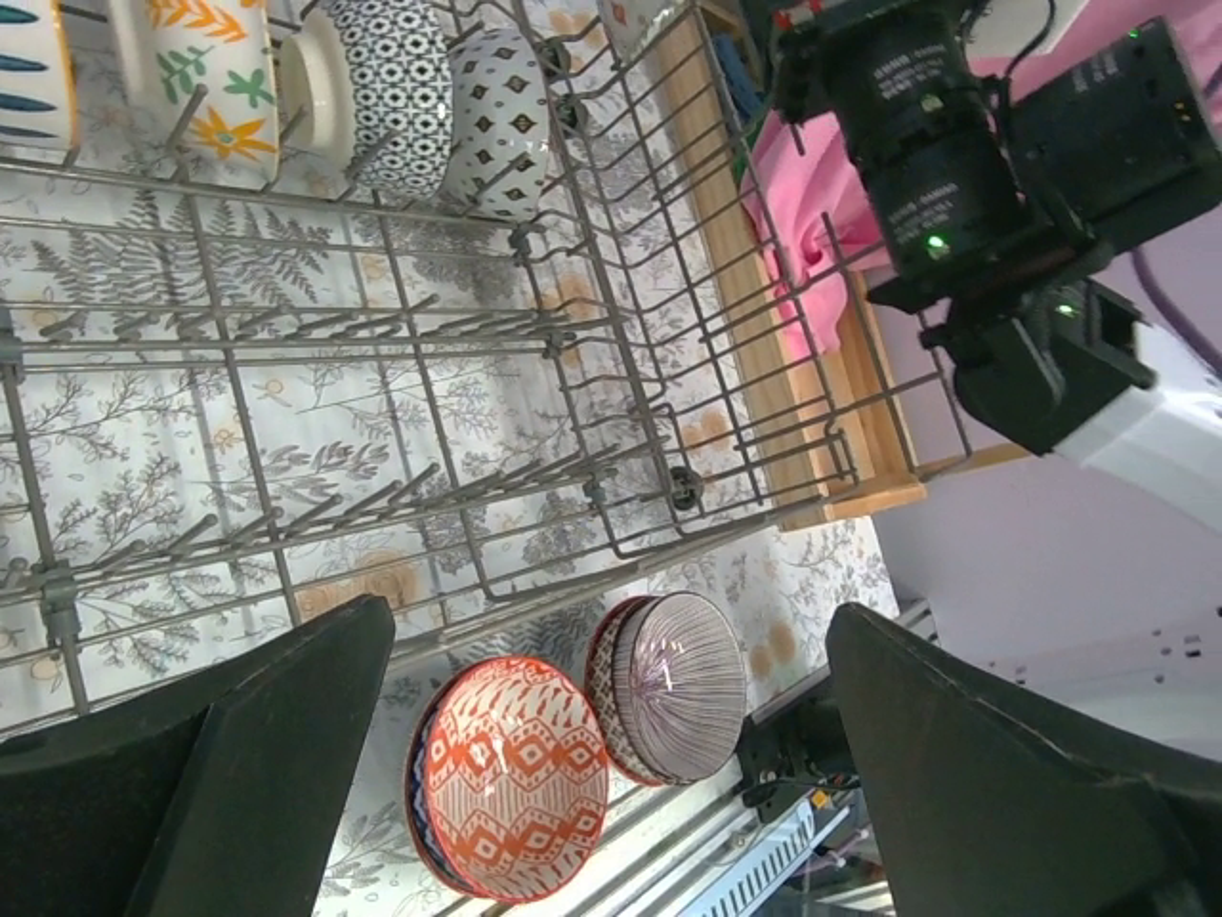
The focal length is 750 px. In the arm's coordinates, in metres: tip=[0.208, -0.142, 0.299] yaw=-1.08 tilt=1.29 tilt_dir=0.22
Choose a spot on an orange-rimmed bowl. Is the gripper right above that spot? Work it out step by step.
Orange-rimmed bowl: at (516, 768)
Where the gripper would land: (180, 641)
Offset right in the picture ≈ 0.175 m
Offset up in the picture ≈ -0.062 m
Picture right, in the arm's axes = (cos(yaw), sin(yaw)) = (cos(-1.08), sin(-1.08)) = (0.471, -0.882)
Picture up, in the arm's axes = (-sin(yaw), cos(yaw)) = (0.882, 0.471)
Move = offset right × picture right + offset up × picture up = 0.175 × (0.471, -0.882) + (-0.062) × (0.882, 0.471) = (0.028, -0.184) m
New position = tip + move = (0.208, -0.142) + (0.028, -0.184) = (0.236, -0.326) m
Distance to move = √(0.028² + (-0.184)²) = 0.186 m
Lined up (within 0.02 m)? 0.186 ≥ 0.02, so no
